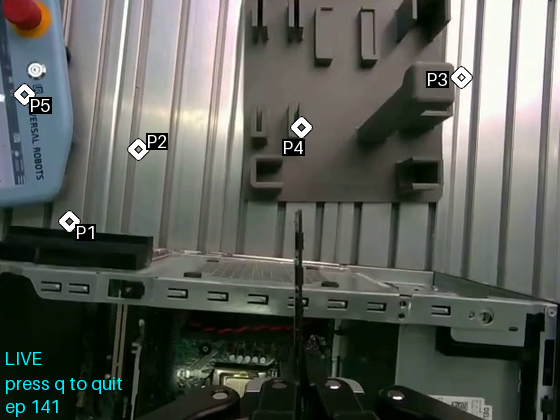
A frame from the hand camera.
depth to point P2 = 36.4 centimetres.
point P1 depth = 35.5 centimetres.
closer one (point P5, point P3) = Point P5.
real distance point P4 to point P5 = 26.0 centimetres.
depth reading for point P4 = 34.9 centimetres.
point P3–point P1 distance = 43.6 centimetres.
